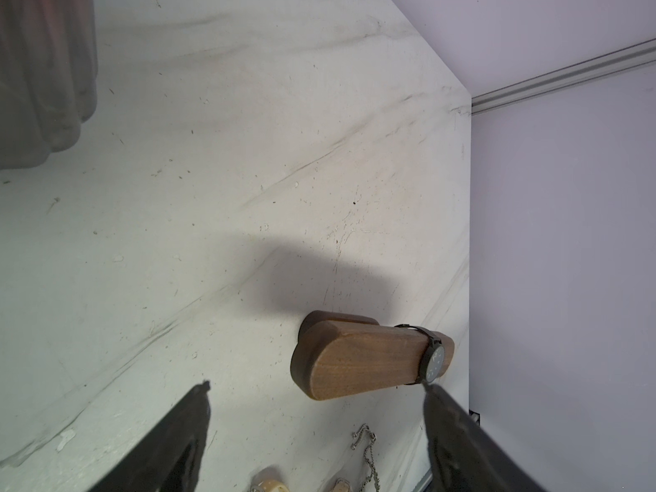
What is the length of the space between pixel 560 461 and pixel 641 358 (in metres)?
0.258

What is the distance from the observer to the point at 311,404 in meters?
0.298

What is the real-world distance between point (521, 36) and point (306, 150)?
19.69 inches

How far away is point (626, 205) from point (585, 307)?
0.653 ft

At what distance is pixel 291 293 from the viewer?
27.7 cm

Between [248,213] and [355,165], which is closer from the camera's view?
[248,213]

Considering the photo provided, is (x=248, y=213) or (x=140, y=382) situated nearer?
(x=140, y=382)

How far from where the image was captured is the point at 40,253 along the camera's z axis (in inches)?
5.84

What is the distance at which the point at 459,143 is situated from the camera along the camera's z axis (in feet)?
2.020

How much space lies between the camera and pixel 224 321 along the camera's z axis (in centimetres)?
22.6

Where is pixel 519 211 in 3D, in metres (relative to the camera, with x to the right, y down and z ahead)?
(0.445, -0.075, 0.665)

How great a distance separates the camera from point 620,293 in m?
0.555

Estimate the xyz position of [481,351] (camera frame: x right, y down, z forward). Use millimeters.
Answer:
(379, 246, 714)

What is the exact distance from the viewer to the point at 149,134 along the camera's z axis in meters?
0.185

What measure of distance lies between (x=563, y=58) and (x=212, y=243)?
74.5 cm

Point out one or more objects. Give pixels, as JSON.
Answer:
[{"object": "greyish ribbed vase", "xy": [3, 81]}]

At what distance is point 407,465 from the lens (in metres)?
0.452
